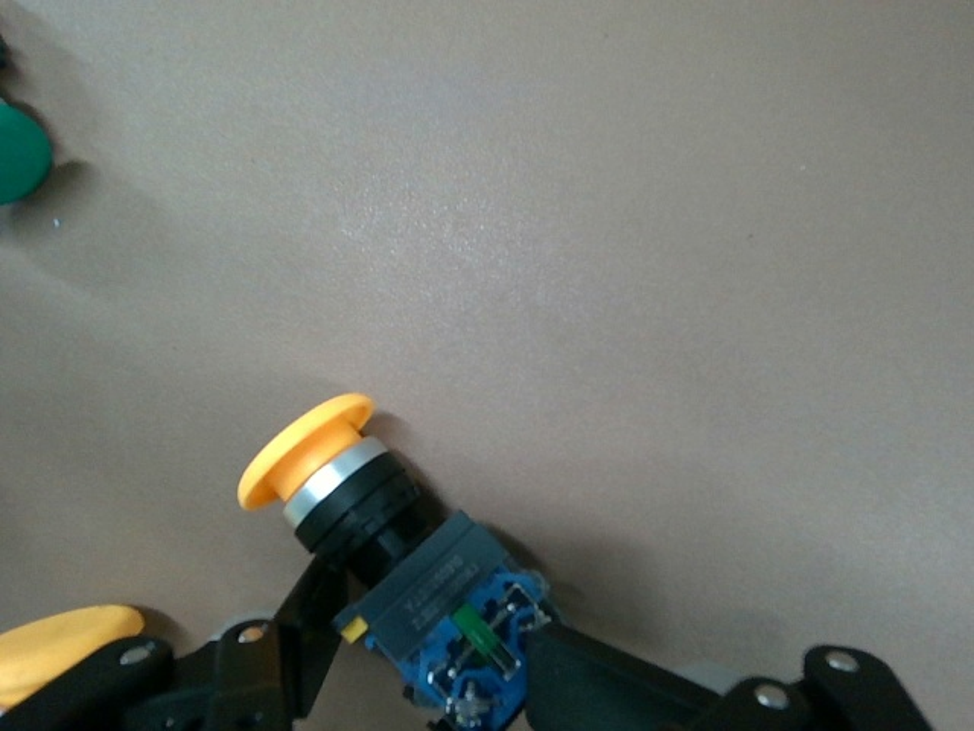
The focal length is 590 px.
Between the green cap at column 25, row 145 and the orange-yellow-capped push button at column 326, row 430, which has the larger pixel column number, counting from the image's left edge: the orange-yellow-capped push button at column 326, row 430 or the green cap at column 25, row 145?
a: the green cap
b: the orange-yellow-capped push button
b
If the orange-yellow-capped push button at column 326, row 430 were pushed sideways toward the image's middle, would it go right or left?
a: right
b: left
a
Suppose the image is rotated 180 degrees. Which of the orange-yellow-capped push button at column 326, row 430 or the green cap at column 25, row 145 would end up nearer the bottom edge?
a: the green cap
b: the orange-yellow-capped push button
a
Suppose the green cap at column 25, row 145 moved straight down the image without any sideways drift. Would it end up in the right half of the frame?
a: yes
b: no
b
